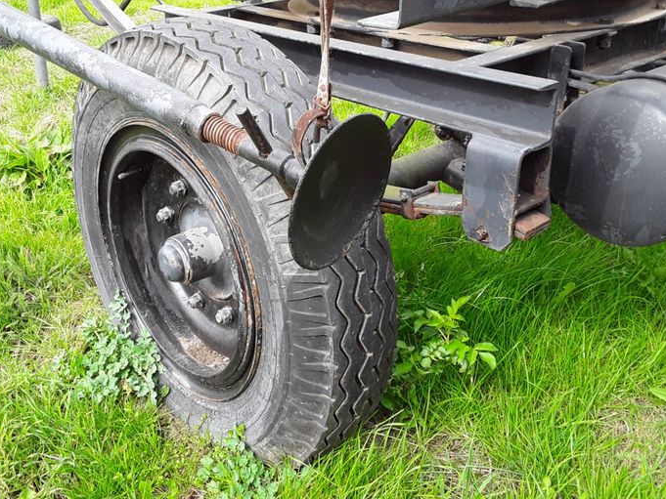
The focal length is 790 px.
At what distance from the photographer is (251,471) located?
203 cm

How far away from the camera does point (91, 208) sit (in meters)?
2.39

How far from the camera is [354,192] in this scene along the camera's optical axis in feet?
4.73

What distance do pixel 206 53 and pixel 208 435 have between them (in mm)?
1025

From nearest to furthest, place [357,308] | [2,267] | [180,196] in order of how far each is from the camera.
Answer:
[357,308] → [180,196] → [2,267]

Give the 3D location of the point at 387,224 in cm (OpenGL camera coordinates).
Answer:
(22, 10, -313)

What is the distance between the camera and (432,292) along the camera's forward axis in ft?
8.76

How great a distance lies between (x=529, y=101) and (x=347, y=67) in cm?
56

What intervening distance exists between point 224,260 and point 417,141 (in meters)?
2.07

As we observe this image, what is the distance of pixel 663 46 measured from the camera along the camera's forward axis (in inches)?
96.7

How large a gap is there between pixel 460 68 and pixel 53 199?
2231mm

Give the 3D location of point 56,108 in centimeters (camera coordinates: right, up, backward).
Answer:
(-164, 83, -457)

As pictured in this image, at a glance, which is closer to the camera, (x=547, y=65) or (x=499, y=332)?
(x=547, y=65)

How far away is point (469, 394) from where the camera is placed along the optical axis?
2290 mm

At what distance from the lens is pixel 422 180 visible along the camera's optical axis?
2467mm

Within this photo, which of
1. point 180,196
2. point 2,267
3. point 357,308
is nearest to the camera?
point 357,308

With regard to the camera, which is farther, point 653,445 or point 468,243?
point 468,243

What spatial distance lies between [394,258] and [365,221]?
136cm

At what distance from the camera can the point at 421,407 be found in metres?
2.31

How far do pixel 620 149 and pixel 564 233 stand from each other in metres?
1.29

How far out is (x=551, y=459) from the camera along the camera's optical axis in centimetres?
210

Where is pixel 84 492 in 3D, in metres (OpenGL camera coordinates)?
(-0.64, -0.63, -2.05)

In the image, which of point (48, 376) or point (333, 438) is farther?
point (48, 376)
